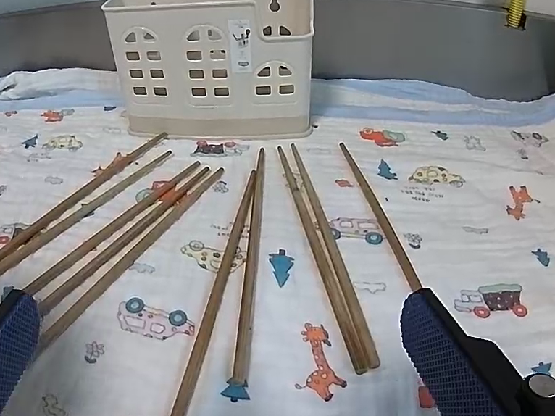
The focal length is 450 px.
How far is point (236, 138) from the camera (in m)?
0.450
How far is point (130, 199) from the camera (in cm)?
38.7
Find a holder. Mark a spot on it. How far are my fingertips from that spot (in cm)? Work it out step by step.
Where the fingertips would meet: at (219, 291), depth: about 12.9 cm
Holder: at (209, 60), depth: about 40.4 cm
Ahead = object depth - fingertip depth = 40.4 - 12.9 = 27.5 cm
Right of the fingertips: about -0.7 cm
Down from the fingertips: about -13.6 cm
Straight-line distance = sqrt(ahead^2 + right^2 + down^2) = sqrt(27.5^2 + (-0.7)^2 + (-13.6)^2) = 30.7 cm
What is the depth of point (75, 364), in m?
0.255
